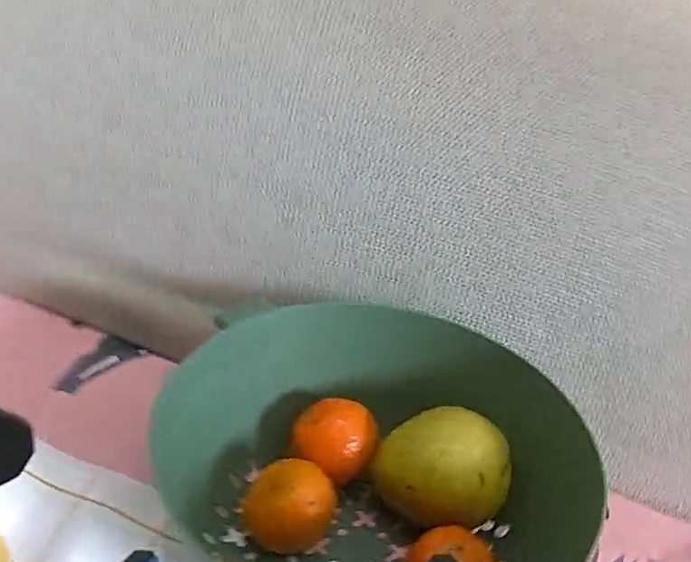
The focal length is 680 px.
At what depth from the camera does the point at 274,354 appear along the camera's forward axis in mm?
336

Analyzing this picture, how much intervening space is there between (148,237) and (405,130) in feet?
0.570

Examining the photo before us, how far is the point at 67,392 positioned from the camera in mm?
368

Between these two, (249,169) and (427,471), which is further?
(249,169)

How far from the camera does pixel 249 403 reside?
0.333 m

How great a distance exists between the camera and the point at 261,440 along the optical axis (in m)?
0.337

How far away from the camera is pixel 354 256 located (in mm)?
376

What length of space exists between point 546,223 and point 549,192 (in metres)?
0.016

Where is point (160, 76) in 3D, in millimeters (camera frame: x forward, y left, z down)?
(388, 108, -126)

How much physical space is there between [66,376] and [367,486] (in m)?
0.190

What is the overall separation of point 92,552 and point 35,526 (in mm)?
36

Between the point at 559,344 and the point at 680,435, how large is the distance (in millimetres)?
91

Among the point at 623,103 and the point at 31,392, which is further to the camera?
the point at 31,392

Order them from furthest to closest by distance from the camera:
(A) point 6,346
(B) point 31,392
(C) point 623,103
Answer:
(A) point 6,346, (B) point 31,392, (C) point 623,103

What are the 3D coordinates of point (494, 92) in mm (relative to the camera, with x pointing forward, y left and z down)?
(337, -77, -99)

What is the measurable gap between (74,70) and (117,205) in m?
0.097

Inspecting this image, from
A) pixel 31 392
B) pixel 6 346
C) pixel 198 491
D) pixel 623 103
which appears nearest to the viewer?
pixel 198 491

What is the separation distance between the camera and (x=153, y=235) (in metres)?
0.412

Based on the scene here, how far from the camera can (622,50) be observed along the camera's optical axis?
318mm

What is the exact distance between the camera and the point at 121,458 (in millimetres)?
334

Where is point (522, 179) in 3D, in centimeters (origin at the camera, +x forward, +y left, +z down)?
(34.0, -9.1, -5.4)

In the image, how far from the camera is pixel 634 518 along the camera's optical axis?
0.332 meters

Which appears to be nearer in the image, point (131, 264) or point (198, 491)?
point (198, 491)
